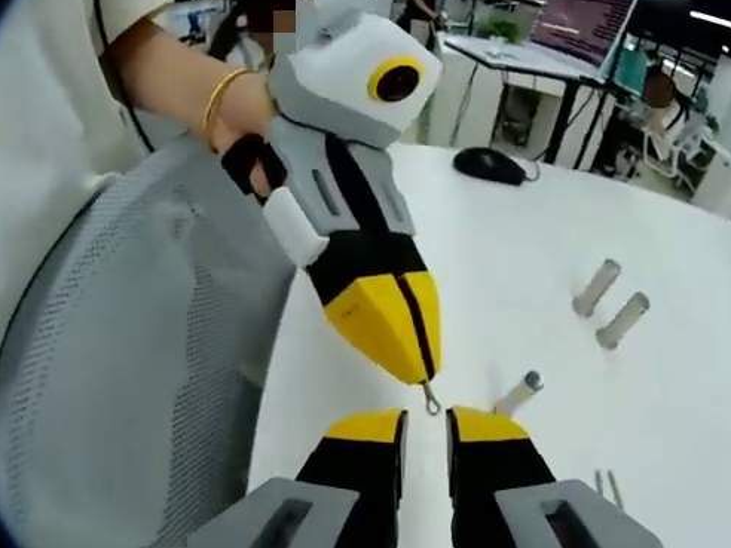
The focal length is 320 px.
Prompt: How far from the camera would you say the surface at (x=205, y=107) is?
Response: Somewhere near 160 mm.

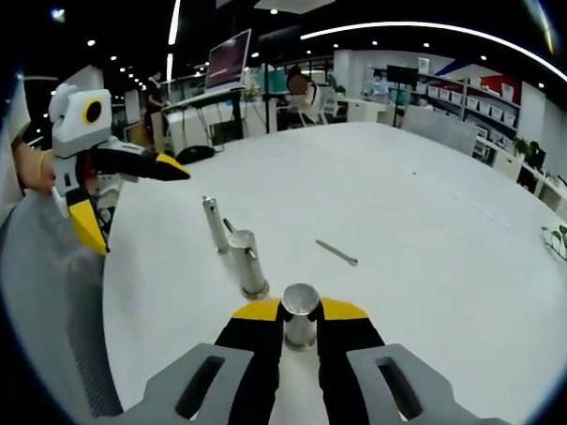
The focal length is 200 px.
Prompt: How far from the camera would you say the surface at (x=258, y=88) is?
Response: Somewhere near 2057 mm.

